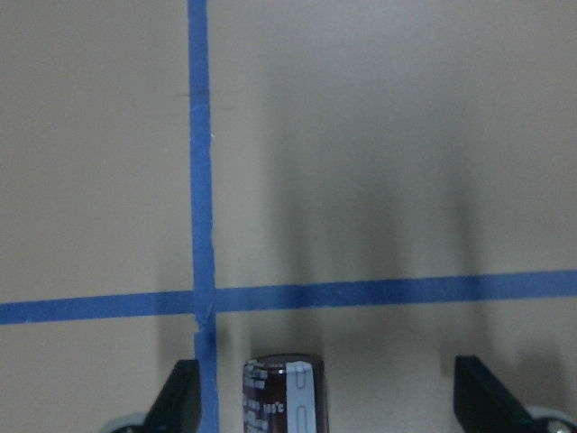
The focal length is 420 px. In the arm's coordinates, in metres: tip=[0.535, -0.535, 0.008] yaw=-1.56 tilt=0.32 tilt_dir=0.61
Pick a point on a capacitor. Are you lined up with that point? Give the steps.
Capacitor: pixel (283, 383)
Where the gripper would land: (323, 367)
Offset right in the image ≈ -0.011 m
Offset up in the image ≈ 0.000 m
Image right, in the arm's axes = (cos(yaw), sin(yaw)) = (cos(-1.56), sin(-1.56)) = (0.011, -1.000)
Image up, in the arm's axes = (-sin(yaw), cos(yaw)) = (1.000, 0.011)
Move = offset right * image right + offset up * image up = -0.011 * (0.011, -1.000) + 0.000 * (1.000, 0.011) = (0.000, 0.011) m
Goal = tip + move = (0.535, -0.535) + (0.000, 0.011) = (0.535, -0.524) m
Distance to move = sqrt(0.000^2 + 0.011^2) = 0.011 m
Lined up (within 0.02 m)? 0.011 < 0.02, so yes
